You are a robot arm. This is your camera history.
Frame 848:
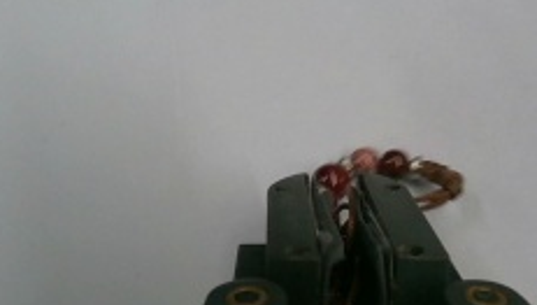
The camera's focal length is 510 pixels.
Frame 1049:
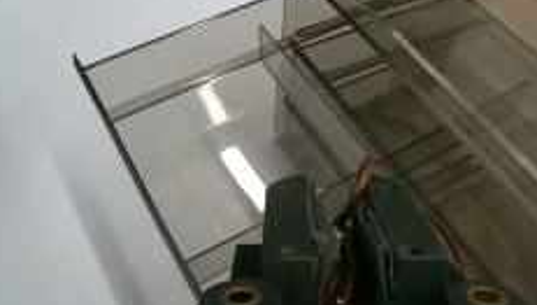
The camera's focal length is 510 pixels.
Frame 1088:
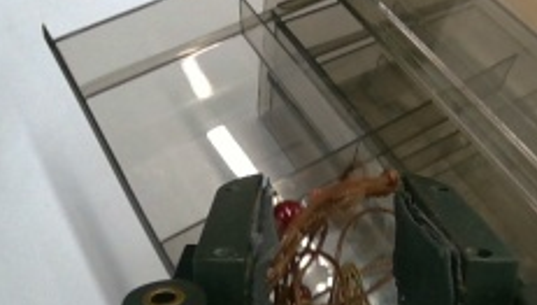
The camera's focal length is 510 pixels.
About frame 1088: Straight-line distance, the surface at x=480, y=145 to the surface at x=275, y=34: 4.1 inches.
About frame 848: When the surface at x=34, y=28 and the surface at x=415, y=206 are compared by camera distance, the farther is the surface at x=34, y=28.
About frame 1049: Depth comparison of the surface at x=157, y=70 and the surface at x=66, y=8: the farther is the surface at x=66, y=8.
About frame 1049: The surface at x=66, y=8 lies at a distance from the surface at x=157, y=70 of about 7.4 inches.
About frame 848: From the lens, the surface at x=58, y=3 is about 6.9 inches away.
